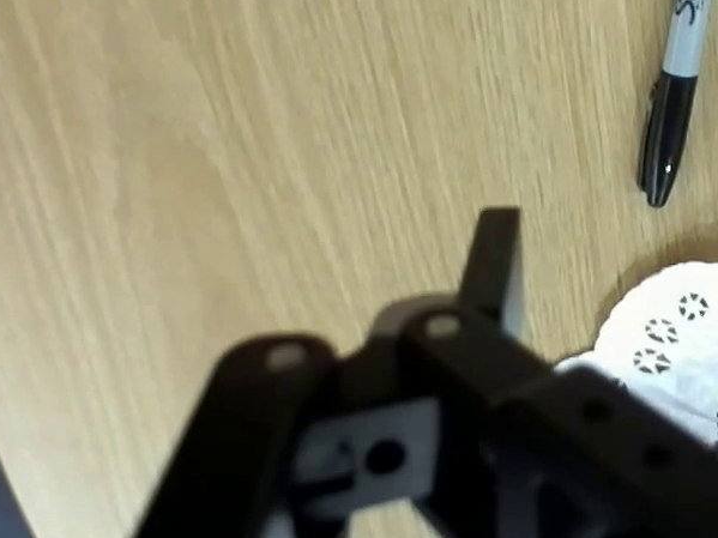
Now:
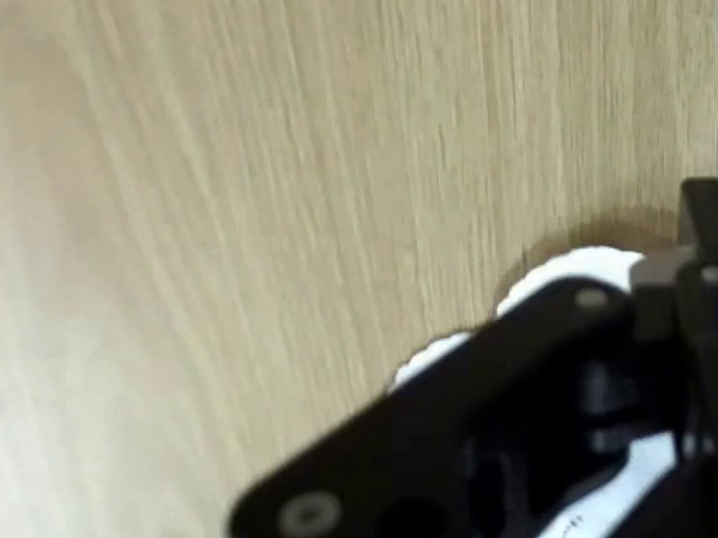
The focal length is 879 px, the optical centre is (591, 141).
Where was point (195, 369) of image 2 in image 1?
hidden
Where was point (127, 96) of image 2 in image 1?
[259, 180]
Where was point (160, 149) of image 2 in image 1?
[289, 224]
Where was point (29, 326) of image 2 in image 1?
[172, 402]
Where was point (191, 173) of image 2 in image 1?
[317, 242]
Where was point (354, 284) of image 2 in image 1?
hidden
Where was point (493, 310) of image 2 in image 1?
[593, 332]
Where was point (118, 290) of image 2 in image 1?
hidden
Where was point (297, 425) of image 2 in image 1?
hidden
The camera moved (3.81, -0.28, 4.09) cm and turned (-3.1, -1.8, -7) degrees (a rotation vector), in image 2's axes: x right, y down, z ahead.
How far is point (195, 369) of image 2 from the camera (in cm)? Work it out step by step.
In image 1: hidden, so can't triangulate
Depth ~ 32.7 cm
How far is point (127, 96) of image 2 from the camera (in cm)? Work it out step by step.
In image 1: (259, 180)
Lens distortion: small
Corrected for the turn = (259, 180) rotated by (3.1, 1.8, 7) degrees = (291, 94)
Parallax in x = 291 - 127 = 164 px
Pixels from centre = 291 - 591 = -300 px
Depth = (focal length * move right - pixels from centre * move ahead) / parallax = (879 * 3.81 - (-300) * 4.09) / 164 = (3348.99 - (-1227)) / 164 = 4575.99 / 164 = 27.9 cm
